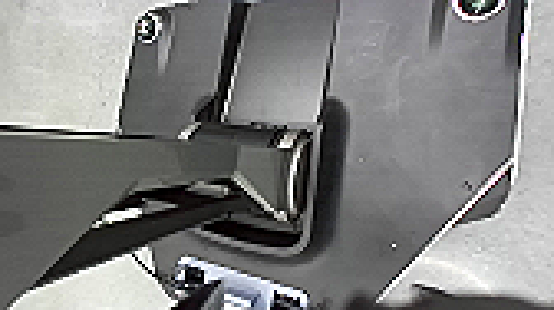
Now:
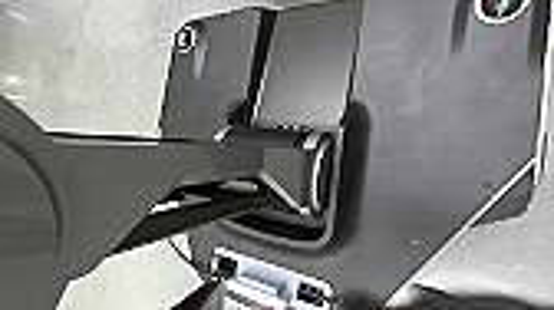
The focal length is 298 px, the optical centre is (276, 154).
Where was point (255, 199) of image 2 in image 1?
[227, 204]
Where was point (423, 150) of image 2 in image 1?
[402, 149]
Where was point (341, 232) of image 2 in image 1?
[318, 237]
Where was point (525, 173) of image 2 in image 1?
[504, 173]
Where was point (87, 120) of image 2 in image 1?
[38, 117]
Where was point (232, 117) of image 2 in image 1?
[199, 113]
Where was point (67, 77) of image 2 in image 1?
[14, 69]
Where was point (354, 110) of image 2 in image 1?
[331, 107]
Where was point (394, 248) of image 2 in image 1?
[373, 253]
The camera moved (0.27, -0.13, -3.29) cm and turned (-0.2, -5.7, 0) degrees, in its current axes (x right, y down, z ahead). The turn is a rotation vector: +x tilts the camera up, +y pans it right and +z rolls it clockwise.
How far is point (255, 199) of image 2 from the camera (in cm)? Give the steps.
Same point in image 1: (227, 204)
Lens distortion: small
With the camera's turn undone = (227, 204) rotated by (0.2, 5.7, 0) degrees = (257, 202)
Disparity in y = 202 − 199 = 3 px, too small to triangulate
Depth ≈ 33.8 cm
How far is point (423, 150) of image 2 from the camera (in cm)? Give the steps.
Same point in image 1: (402, 149)
Lens distortion: small
With the camera's turn undone = (402, 149) rotated by (0.2, 5.7, 0) degrees = (439, 148)
Disparity in x = 439 − 423 = 16 px
Pixels from centre = 439 − 276 = 163 px
Depth = (focal length × move right − pixels from centre × move ahead) ÷ disparity = (298 × 0.27 − 163 × (-3.29)) ÷ 16 = (80.46 − (-536.27)) ÷ 16 = 616.73 ÷ 16 = 38.5 cm
